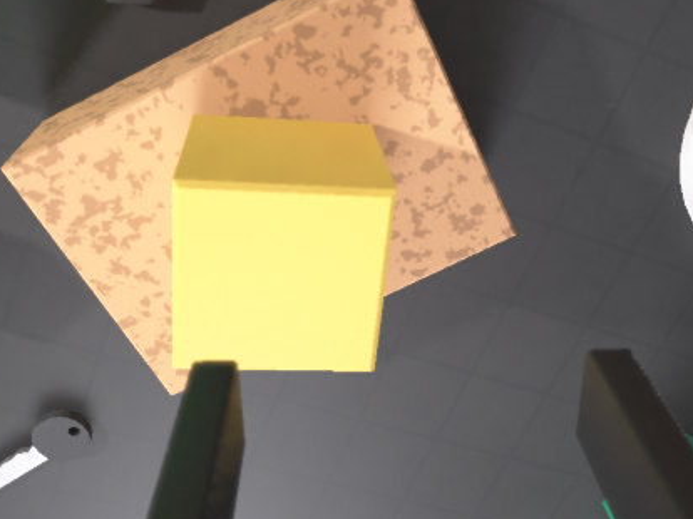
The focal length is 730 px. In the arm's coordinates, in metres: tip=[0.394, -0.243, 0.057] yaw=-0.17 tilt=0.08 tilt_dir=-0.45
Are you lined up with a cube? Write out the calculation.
Cube: at (280, 243)
Going straight down, the gripper lands at: (375, 262)
Gap right in the image ≈ -0.018 m
Gap up in the image ≈ 0.005 m
Image right, in the arm's axes = (cos(yaw), sin(yaw)) = (cos(-0.17), sin(-0.17)) = (0.986, -0.169)
Image up, in the arm's axes = (-sin(yaw), cos(yaw)) = (0.169, 0.986)
Move = gap right × image right + gap up × image up = -0.018 × (0.986, -0.169) + 0.005 × (0.169, 0.986) = (-0.017, 0.008) m
New position = tip + move = (0.394, -0.243) + (-0.017, 0.008) = (0.377, -0.235) m
Distance to move = √((-0.017)² + 0.008²) = 0.019 m
Lined up (within 0.02 m)? 0.019 < 0.02, so yes
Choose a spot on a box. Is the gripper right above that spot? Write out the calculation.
Box: at (265, 71)
Going straight down, the gripper lands at: (375, 262)
Gap right in the image ≈ -0.020 m
Gap up in the image ≈ 0.029 m
Image right, in the arm's axes = (cos(yaw), sin(yaw)) = (cos(-0.17), sin(-0.17)) = (0.986, -0.169)
Image up, in the arm's axes = (-sin(yaw), cos(yaw)) = (0.169, 0.986)
Move = gap right × image right + gap up × image up = -0.020 × (0.986, -0.169) + 0.029 × (0.169, 0.986) = (-0.015, 0.032) m
New position = tip + move = (0.394, -0.243) + (-0.015, 0.032) = (0.379, -0.211) m
Distance to move = √((-0.015)² + 0.032²) = 0.035 m
Lined up (within 0.02 m)? 0.035 ≥ 0.02, so no
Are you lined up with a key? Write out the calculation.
Key: at (46, 446)
Going straight down, the gripper lands at: (375, 262)
Gap right in the image ≈ -0.103 m
Gap up in the image ≈ -0.106 m
Image right, in the arm's axes = (cos(yaw), sin(yaw)) = (cos(-0.17), sin(-0.17)) = (0.986, -0.169)
Image up, in the arm's axes = (-sin(yaw), cos(yaw)) = (0.169, 0.986)
Move = gap right × image right + gap up × image up = -0.103 × (0.986, -0.169) + (-0.106) × (0.169, 0.986) = (-0.119, -0.087) m
New position = tip + move = (0.394, -0.243) + (-0.119, -0.087) = (0.275, -0.330) m
Distance to move = √((-0.119)² + (-0.087)²) = 0.147 m
Lined up (within 0.02 m)? 0.147 ≥ 0.02, so no
